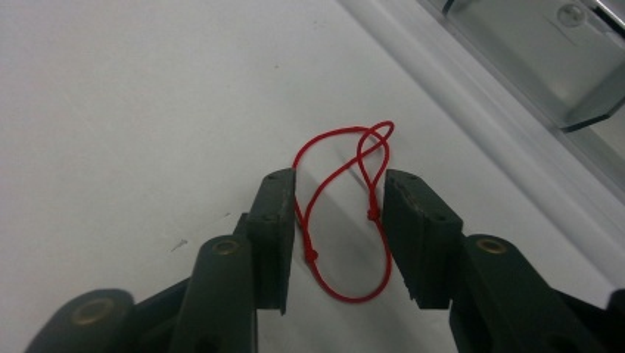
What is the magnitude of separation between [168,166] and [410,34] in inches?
4.12

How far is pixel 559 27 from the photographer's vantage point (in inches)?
3.34

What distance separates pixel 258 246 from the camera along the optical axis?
6.9 cm

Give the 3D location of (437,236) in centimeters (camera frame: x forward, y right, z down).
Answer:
(6.5, 2.6, 1.2)

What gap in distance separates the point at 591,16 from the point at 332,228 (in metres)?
0.091

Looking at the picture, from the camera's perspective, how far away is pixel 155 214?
0.113 m

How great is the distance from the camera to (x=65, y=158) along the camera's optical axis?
116mm

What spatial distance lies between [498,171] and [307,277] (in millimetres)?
79

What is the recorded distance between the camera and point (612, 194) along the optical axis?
11.5 centimetres

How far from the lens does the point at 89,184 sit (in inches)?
4.50

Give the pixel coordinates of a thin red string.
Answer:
[342, 214]

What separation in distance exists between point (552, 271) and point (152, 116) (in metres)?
0.153

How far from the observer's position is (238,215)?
0.371 ft

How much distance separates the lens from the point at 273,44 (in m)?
0.123

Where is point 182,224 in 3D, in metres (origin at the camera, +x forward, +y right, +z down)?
(0.113, -0.046, 0.017)
